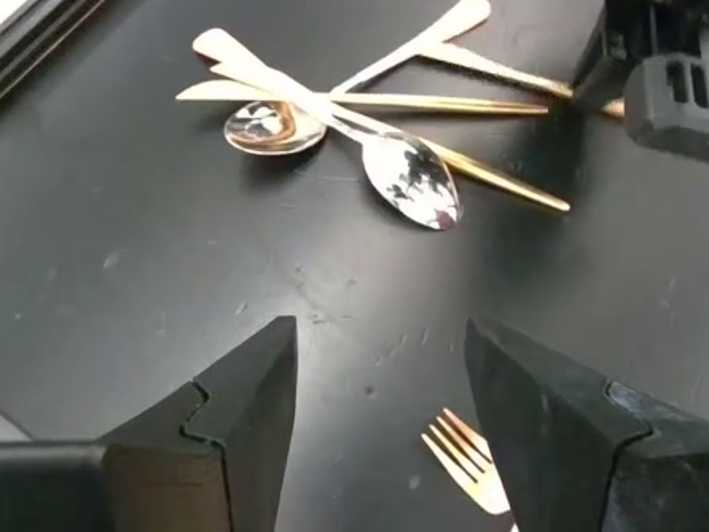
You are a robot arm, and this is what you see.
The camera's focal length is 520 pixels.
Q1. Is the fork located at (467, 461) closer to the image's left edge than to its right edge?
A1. no

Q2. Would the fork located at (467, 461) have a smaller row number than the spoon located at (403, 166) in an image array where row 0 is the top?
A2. no

